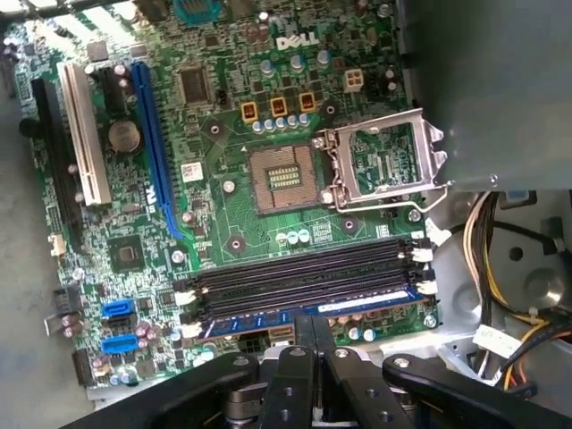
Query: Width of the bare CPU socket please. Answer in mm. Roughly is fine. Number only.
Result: 40
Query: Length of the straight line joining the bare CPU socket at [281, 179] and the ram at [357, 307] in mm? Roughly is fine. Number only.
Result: 92
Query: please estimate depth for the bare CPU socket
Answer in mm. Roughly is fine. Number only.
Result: 229
